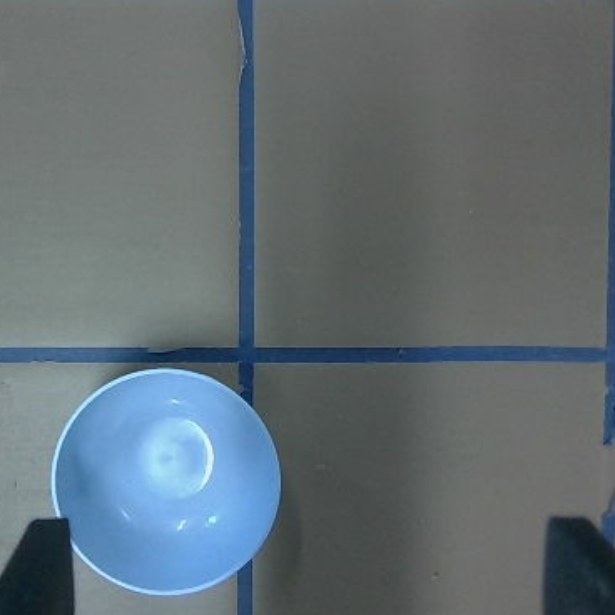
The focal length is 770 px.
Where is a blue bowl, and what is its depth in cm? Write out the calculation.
Location: (166, 465)
Opposite edges: (116, 380), (217, 581)
Size in pixels = sqrt((217 - 116)^2 + (581 - 380)^2) = 225 px
Real size: about 13.6 cm
Depth = focal length * real size / size in pixels = 770 * 13.6 / 225 = 46.5 cm
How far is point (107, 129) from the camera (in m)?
0.51
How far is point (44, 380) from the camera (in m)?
0.52
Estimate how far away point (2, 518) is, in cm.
52.4
